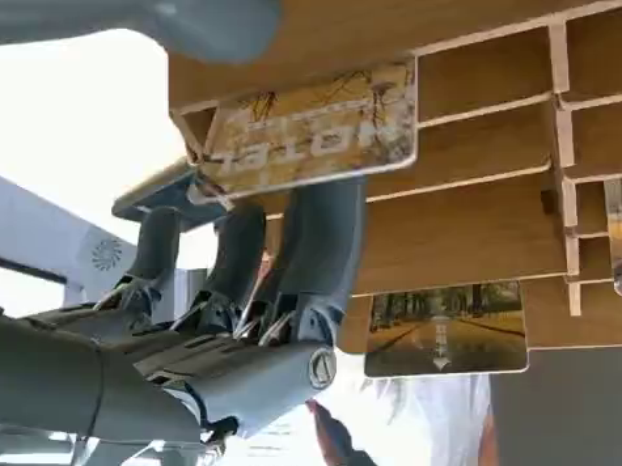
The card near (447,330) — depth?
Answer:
Somewhere near 195 millimetres.
